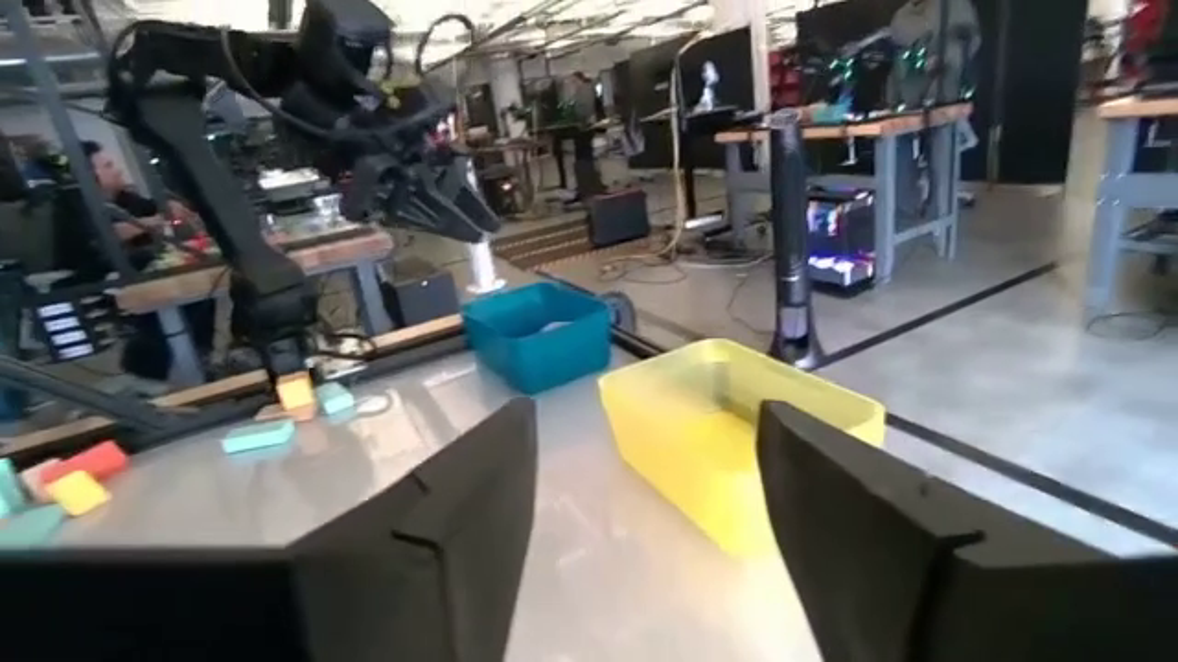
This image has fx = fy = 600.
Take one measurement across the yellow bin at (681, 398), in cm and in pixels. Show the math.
Real size ≈ 13.7 cm
Edge pixels: (661, 492), (784, 365)
Size in the image = √((784 − 661)² + (492 − 365)²) = 177 px
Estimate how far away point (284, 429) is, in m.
0.620
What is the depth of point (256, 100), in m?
0.514
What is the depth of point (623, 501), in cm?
44.0
